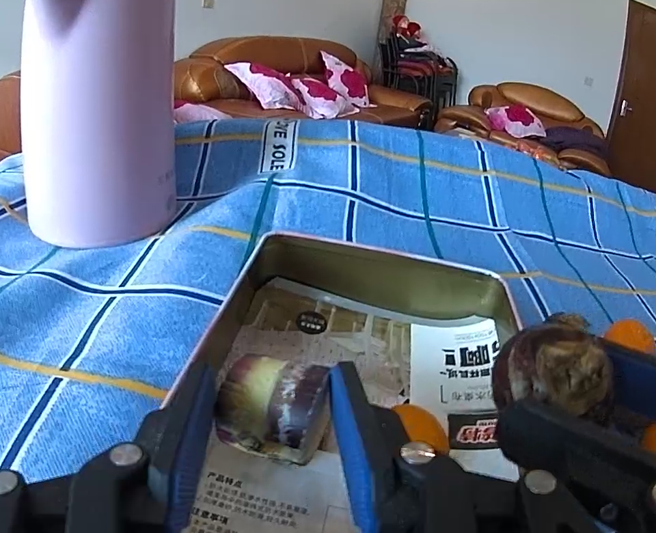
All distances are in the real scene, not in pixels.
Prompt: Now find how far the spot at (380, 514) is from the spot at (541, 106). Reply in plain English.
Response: The vector from the spot at (541, 106) to the spot at (380, 514) has a length of 404.2 cm.

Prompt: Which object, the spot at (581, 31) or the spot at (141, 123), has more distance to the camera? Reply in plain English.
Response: Seen from the camera, of the spot at (581, 31) and the spot at (141, 123) the further one is the spot at (581, 31).

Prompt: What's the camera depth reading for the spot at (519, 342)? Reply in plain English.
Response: The estimated depth of the spot at (519, 342) from the camera is 10.5 cm.

